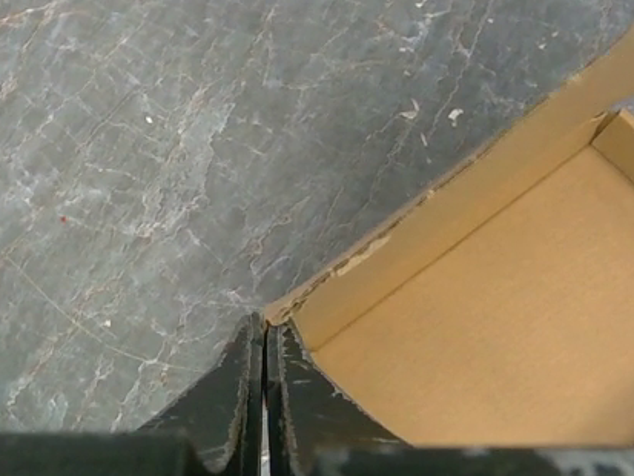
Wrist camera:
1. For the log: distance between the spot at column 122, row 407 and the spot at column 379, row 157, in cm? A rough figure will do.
Taking depth into account, the spot at column 122, row 407 and the spot at column 379, row 157 are 20 cm apart.
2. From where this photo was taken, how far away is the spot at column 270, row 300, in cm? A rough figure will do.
The distance from the camera to the spot at column 270, row 300 is 33 cm.
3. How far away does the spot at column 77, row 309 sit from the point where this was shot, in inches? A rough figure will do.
Seen from the camera, the spot at column 77, row 309 lies at a depth of 13 in.
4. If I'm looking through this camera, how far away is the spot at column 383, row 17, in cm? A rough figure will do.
From the lens, the spot at column 383, row 17 is about 37 cm away.
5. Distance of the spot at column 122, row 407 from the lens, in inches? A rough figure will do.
Measured from the camera, the spot at column 122, row 407 is 13 in away.
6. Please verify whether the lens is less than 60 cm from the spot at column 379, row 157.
yes
